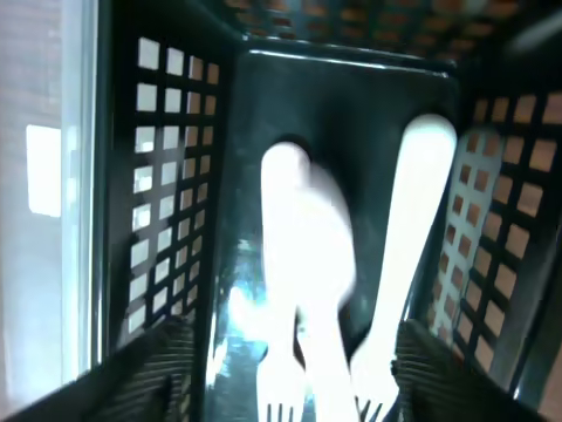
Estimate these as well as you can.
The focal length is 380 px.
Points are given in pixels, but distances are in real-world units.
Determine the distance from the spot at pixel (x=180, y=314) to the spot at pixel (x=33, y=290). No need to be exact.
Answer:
Best guess: 11 cm.
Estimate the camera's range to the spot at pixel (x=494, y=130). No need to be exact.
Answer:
Somewhere near 13 cm.
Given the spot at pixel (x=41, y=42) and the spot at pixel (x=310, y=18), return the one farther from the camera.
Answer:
It would be the spot at pixel (x=41, y=42).
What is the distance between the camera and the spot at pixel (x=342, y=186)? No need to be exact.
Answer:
17 cm from the camera.
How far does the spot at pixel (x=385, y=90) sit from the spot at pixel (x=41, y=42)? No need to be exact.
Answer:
Close to 16 cm.
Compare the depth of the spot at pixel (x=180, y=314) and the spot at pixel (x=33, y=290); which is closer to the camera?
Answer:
The spot at pixel (x=180, y=314) is closer.
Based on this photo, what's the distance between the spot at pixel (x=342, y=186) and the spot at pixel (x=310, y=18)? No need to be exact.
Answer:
I'd say 7 cm.
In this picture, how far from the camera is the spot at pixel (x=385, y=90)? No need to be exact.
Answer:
16 cm or so.
